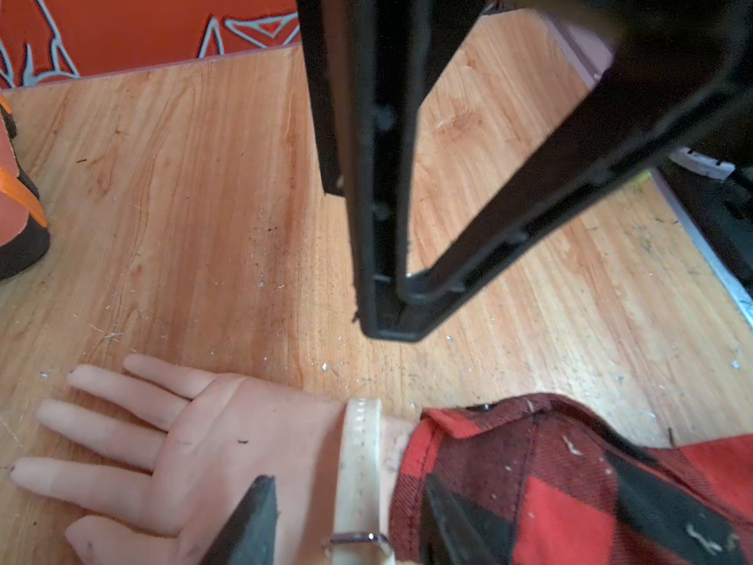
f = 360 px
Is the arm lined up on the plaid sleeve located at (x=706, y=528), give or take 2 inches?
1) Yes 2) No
2
